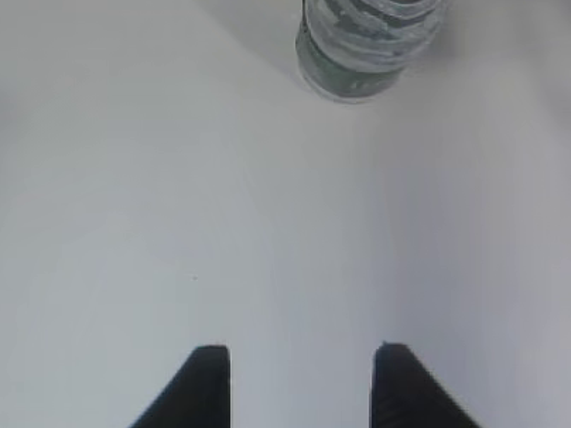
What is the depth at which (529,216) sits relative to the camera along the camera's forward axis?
39.8cm

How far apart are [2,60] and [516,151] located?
29.5 cm

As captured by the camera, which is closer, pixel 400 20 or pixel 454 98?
pixel 400 20

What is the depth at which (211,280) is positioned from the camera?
0.389 meters

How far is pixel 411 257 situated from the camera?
39.4 centimetres

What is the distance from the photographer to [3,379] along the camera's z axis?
383 millimetres

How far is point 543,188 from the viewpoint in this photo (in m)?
0.399

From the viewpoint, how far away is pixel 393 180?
0.396 m

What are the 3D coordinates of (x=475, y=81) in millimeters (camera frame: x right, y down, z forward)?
(109, -76, 400)

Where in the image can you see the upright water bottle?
(382, 12)

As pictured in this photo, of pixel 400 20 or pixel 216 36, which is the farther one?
pixel 216 36

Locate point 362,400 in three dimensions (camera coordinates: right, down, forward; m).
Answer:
(0.043, 0.104, 0.390)

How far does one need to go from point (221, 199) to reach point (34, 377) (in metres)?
0.141

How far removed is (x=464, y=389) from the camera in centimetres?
39.2

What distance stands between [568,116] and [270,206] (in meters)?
0.179

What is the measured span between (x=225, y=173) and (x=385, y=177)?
0.298 ft

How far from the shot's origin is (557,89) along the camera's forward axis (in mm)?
402
